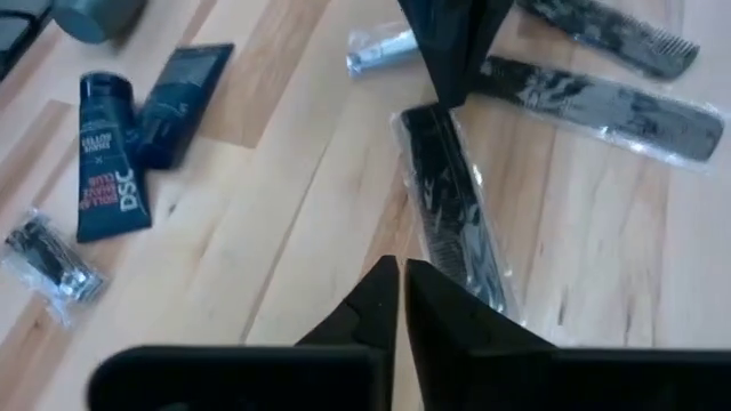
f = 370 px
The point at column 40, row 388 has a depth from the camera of seven inches.
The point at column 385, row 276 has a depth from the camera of three inches.
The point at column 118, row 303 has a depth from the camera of eight inches.
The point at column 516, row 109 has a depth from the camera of eight inches.
